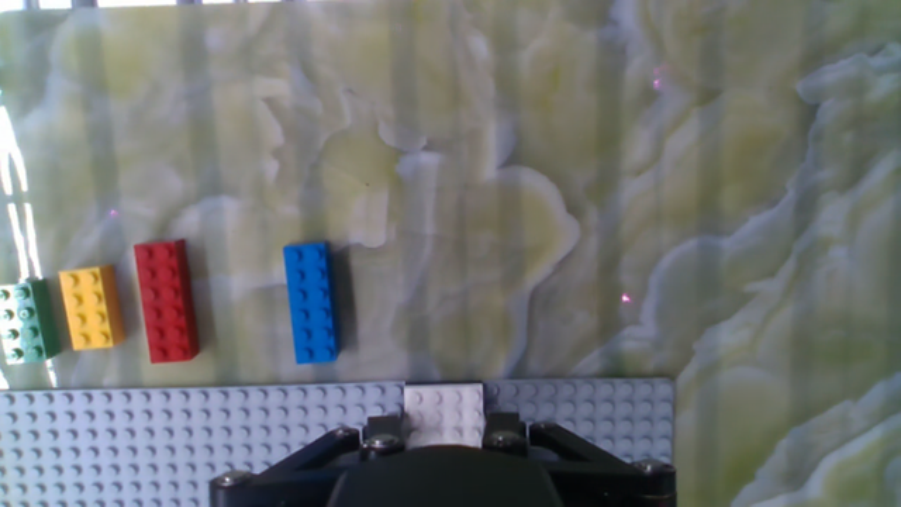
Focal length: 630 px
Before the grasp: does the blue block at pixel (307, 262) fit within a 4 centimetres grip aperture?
yep
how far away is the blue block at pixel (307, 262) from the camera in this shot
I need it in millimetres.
249 millimetres.
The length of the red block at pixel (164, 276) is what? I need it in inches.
That's around 1.9 inches.
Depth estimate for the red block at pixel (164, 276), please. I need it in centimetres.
24.8 centimetres from the camera.
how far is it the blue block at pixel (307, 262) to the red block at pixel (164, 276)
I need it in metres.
Close to 0.055 metres.
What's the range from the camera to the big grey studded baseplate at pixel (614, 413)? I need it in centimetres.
26.7 centimetres or so.
